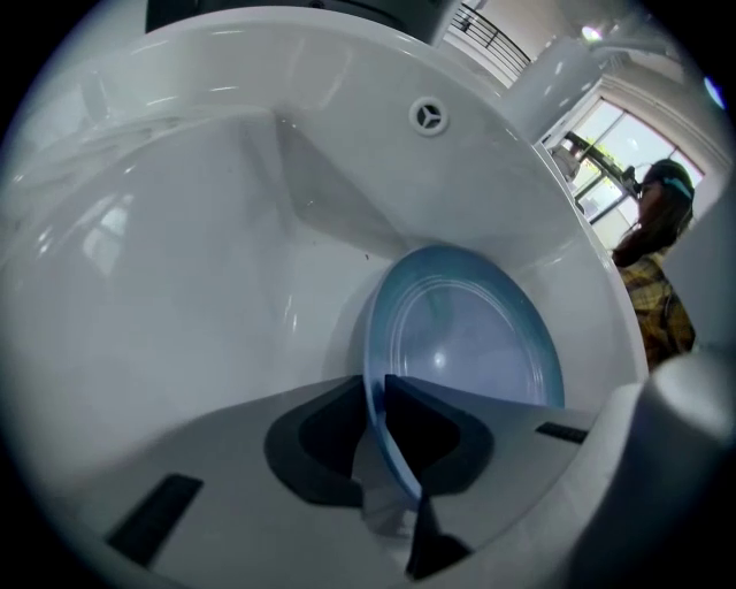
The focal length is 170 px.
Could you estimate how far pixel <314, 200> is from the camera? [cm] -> approximately 12.2 centimetres
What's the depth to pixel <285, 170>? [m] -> approximately 0.098 metres
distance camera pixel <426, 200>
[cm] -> approximately 13.2 centimetres
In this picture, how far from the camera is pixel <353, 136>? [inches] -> approximately 3.6 inches
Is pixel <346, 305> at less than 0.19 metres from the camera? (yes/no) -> yes
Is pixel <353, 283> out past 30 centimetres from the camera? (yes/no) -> no
